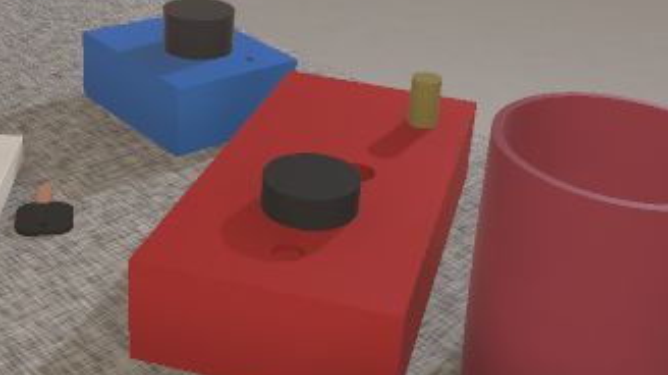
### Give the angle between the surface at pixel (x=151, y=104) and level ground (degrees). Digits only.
90

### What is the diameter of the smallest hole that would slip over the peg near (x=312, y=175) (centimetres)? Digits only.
4.3

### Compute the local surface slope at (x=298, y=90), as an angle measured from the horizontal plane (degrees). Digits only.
0

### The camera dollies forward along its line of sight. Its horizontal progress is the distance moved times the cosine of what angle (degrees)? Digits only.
28

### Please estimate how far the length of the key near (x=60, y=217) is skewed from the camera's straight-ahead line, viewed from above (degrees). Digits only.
15

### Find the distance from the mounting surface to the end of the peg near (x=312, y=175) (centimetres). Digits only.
1.5

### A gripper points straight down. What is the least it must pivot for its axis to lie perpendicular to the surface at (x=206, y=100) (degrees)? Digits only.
90

